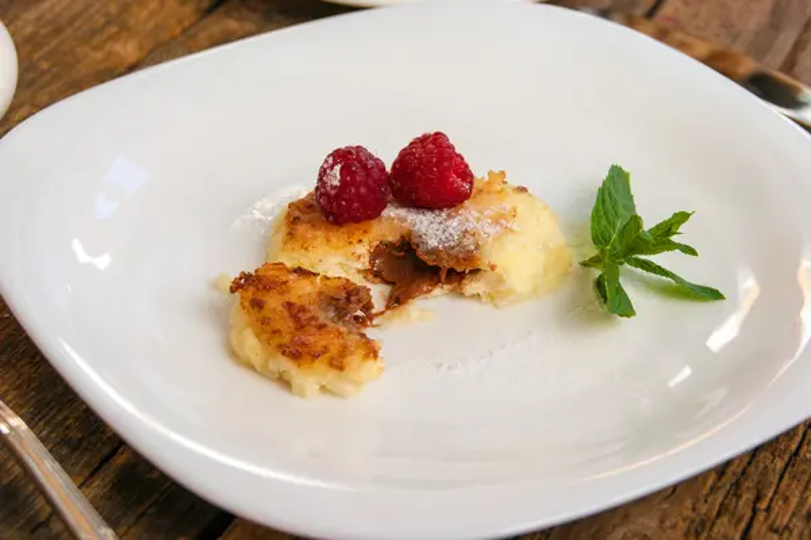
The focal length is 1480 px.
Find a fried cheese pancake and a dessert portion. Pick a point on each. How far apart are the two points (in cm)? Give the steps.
Fried cheese pancake: at (304, 329), depth ≈ 35.5 cm
Dessert portion: at (391, 252), depth ≈ 38.9 cm
Offset in the image plane ≈ 2.8 cm
Depth offset = 38.9 - 35.5 = 3.4 cm
Distance = √(offset in the image plane² + depth offset²) = √(2.8² + 3.4²) = 4.4 cm
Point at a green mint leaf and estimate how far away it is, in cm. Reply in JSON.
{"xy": [676, 279], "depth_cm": 37.7}
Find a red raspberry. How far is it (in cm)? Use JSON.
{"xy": [431, 173], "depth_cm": 38.3}
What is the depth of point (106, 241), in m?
0.376
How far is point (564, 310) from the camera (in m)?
0.381
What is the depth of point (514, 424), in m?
0.347
